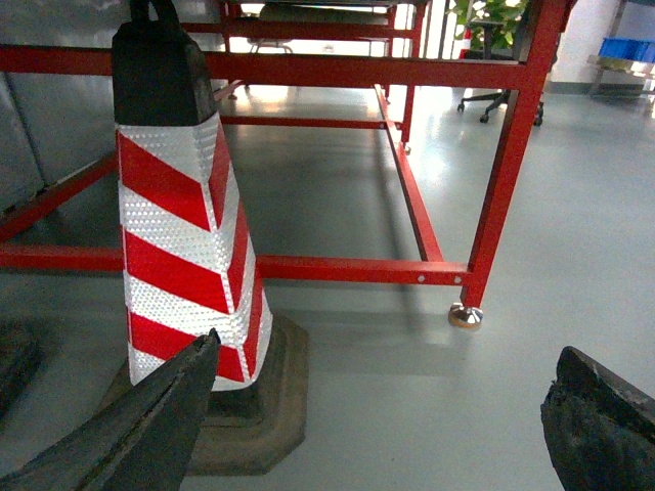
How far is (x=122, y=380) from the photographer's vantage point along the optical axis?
749 mm

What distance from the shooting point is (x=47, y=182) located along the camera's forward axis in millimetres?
1319

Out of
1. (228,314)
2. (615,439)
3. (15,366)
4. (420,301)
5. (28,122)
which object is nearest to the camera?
(615,439)

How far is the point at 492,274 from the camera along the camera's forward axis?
1.116m

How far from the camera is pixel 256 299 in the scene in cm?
69.3

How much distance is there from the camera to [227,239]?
56.6cm

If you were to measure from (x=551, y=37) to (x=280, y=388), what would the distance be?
0.733 metres

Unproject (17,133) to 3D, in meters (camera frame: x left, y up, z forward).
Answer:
(0.929, 0.354, 1.195)

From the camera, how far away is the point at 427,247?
3.175ft

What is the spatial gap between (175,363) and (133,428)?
0.77 inches

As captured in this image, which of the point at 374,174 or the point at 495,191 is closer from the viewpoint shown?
the point at 495,191

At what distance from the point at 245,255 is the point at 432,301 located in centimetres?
54.8

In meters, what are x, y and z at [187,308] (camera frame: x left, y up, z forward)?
(0.209, -0.078, 0.582)

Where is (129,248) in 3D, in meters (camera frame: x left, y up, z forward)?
(0.272, 0.008, 0.541)

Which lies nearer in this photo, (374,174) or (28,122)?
(28,122)

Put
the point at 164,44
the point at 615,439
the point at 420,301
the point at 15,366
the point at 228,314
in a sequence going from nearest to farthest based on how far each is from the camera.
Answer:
the point at 615,439, the point at 164,44, the point at 228,314, the point at 15,366, the point at 420,301

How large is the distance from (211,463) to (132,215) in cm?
39.1

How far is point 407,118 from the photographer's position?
1.918 metres

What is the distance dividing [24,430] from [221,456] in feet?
1.143

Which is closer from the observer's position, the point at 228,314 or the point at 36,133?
the point at 228,314

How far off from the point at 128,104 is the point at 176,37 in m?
0.095

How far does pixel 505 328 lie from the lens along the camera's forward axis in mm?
940

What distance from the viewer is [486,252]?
851 millimetres
